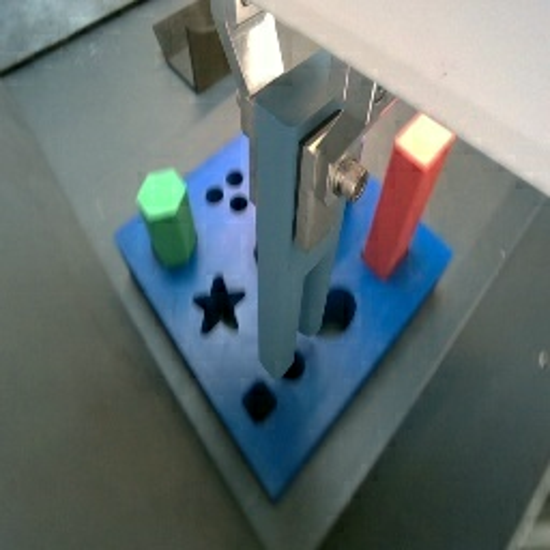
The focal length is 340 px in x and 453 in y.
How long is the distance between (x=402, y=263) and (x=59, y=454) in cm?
28.3

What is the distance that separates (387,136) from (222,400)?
34.5 cm

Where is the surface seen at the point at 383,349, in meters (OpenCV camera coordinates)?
(0.092, 0.043, 0.270)

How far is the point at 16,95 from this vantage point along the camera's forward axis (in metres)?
0.49

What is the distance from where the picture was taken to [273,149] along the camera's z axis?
118mm

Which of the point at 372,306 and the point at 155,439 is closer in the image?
the point at 155,439

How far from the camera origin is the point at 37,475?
0.619 feet

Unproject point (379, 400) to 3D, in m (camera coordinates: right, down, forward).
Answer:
(0.100, 0.084, 0.303)

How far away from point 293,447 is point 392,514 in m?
0.07

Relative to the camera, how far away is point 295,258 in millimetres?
155

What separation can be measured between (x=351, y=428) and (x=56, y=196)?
0.37 m

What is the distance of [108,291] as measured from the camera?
0.33m

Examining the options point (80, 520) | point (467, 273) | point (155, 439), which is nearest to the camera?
point (80, 520)

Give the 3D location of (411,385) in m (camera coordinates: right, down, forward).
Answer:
(0.131, 0.075, 0.308)

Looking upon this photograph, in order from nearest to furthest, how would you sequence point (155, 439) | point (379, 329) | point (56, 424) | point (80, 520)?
point (80, 520) → point (56, 424) → point (155, 439) → point (379, 329)

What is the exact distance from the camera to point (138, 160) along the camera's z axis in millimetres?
430

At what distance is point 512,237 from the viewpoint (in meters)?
0.38

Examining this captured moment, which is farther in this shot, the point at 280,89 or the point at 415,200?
the point at 415,200

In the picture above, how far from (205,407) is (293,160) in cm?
22.9

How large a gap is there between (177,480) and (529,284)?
306mm

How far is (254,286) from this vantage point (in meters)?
0.29

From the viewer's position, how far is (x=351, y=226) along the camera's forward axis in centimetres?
32.1

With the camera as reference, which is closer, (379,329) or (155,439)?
(155,439)
